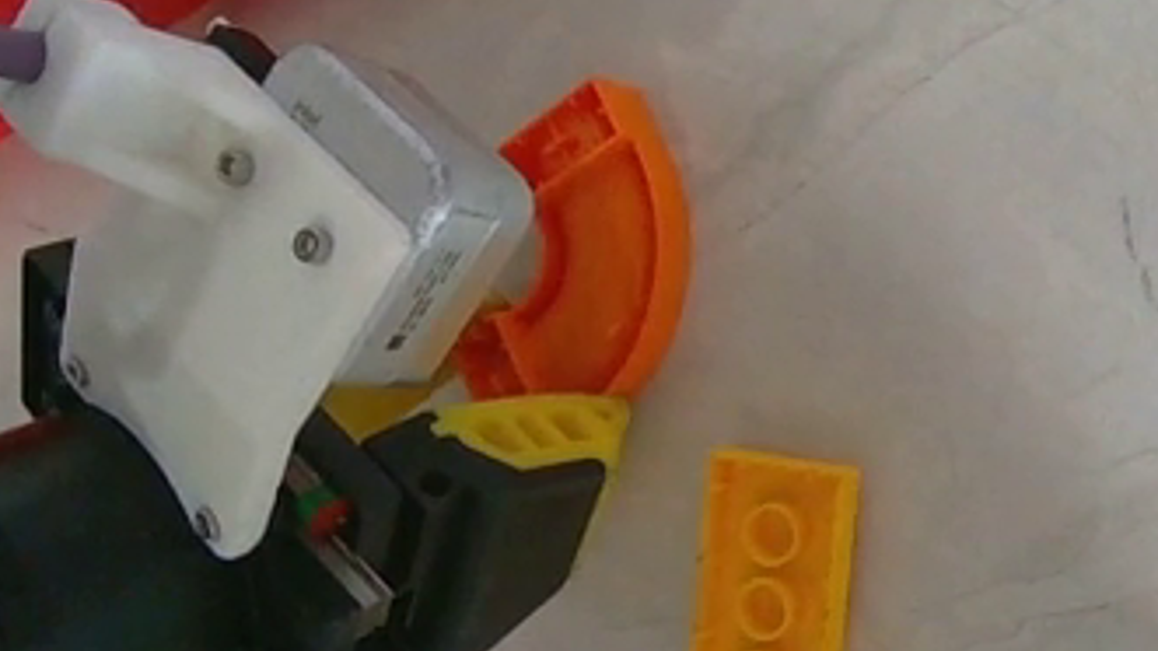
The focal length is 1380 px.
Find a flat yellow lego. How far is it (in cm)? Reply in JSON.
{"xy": [771, 603], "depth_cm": 29.2}
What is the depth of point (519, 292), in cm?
30.7
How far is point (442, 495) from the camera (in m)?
0.242
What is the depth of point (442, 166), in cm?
20.6
